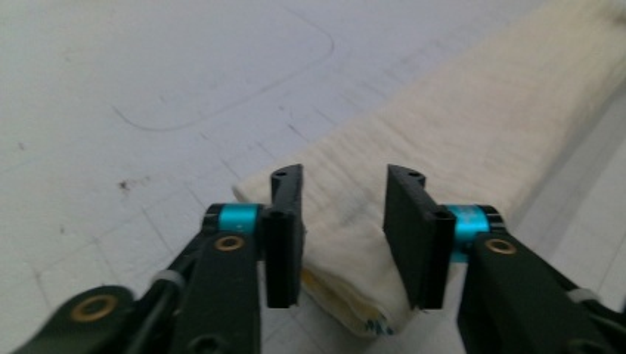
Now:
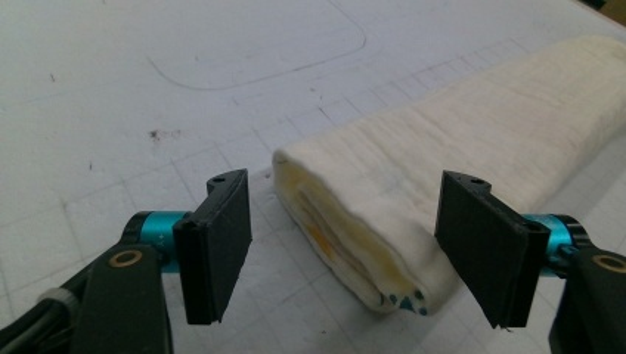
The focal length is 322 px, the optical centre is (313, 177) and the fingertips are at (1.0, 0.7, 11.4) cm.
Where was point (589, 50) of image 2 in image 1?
[574, 13]
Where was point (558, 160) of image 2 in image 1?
[540, 143]
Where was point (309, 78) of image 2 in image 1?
[277, 96]
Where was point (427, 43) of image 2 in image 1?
[398, 34]
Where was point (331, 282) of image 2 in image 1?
[314, 311]
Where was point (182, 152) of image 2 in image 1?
[152, 199]
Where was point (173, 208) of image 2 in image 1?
[147, 258]
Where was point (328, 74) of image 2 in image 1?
[297, 88]
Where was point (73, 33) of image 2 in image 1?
[38, 96]
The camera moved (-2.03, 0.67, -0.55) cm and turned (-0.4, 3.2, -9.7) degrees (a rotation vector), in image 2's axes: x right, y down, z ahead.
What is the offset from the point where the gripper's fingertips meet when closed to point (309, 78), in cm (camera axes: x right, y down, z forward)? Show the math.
Same point in image 1: (277, 96)
Lens distortion: small
Corrected for the turn = (277, 96) rotated by (0.4, -3.2, 9.7) degrees = (273, 87)
Shift in x = 273 - 309 = -36 px
Pixels from centre = 273 - 313 = -40 px
Depth = (focal length * move right - pixels from centre * move ahead) / shift = (322 * (-2.03) - (-40) * (-0.55)) / (-36) = (-653.66 - 22) / (-36) = -675.66 / (-36) = 18.8 cm
Right of the camera = (x - centre x) * depth / focal length = (309 - 313) * 18.8 / 322 = -0.2 cm
Down from the camera = (y - centre y) * depth / focal length = (78 - 177) * 18.8 / 322 = -5.8 cm
Offset = (right, down, depth) - fingertips = (-0.2, -5.8, 18.8) - (1.0, 0.7, 11.4) = (-1.2, -6.5, 7.4) cm
Would the fingertips close on that exact spot? no
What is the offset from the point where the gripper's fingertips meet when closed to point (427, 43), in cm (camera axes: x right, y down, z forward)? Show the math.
Same point in image 1: (398, 34)
Lens distortion: small
Corrected for the turn = (398, 34) rotated by (0.4, -3.2, 9.7) degrees = (402, 48)
Shift in x = 402 - 427 = -25 px
Pixels from centre = 402 - 313 = 89 px
Depth = (focal length * move right - pixels from centre * move ahead) / shift = (322 * (-2.03) - 89 * (-0.55)) / (-25) = (-653.66 - (-48.95)) / (-25) = -604.71 / (-25) = 24.2 cm
Right of the camera = (x - centre x) * depth / focal length = (427 - 313) * 24.2 / 322 = 8.6 cm
Down from the camera = (y - centre y) * depth / focal length = (43 - 177) * 24.2 / 322 = -10.1 cm
Offset = (right, down, depth) - fingertips = (8.6, -10.1, 24.2) - (1.0, 0.7, 11.4) = (7.6, -10.8, 12.8) cm
Would the fingertips close on that exact spot? no
